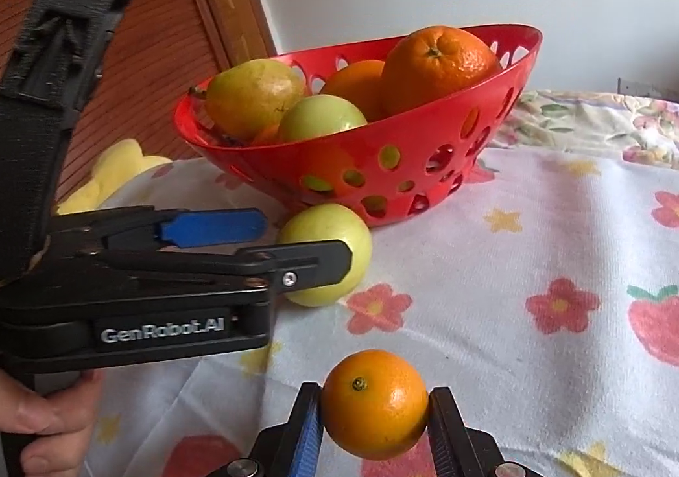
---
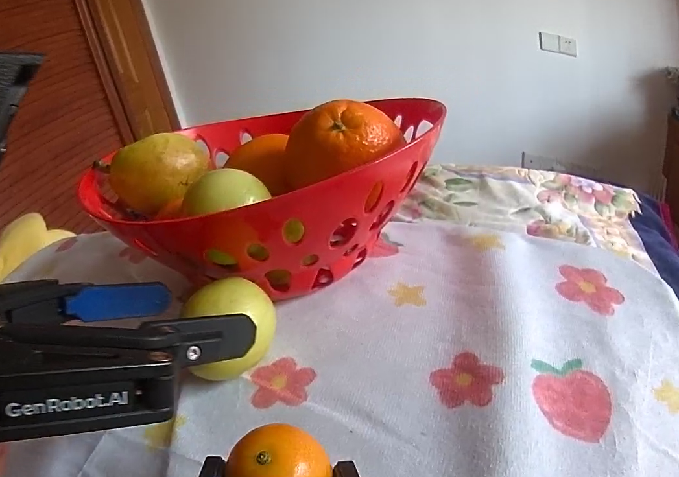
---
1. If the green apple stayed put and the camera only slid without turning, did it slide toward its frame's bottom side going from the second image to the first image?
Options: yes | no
yes
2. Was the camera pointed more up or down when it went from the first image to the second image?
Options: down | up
up
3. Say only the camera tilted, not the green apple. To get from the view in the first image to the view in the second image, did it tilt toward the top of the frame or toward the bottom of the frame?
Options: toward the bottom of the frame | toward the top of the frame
toward the top of the frame
